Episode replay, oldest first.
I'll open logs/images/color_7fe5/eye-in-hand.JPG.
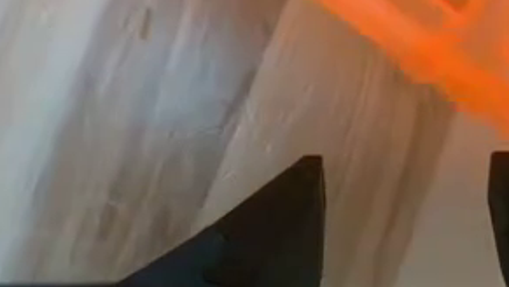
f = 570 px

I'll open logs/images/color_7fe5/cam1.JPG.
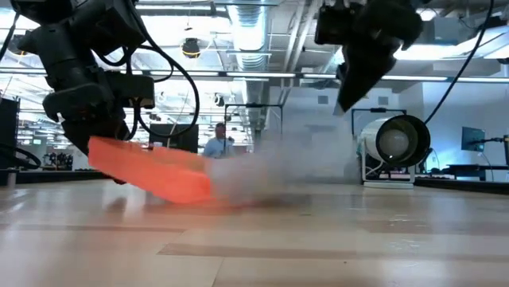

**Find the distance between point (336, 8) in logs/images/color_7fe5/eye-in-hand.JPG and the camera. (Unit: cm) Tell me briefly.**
Close to 11.8 centimetres.

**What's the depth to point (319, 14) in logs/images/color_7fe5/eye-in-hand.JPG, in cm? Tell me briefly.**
It's 12.3 centimetres away.

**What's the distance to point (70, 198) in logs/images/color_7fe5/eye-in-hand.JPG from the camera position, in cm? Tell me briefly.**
Roughly 12.9 centimetres.

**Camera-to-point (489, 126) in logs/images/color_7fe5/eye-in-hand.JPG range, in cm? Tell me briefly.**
It's about 11.9 centimetres away.

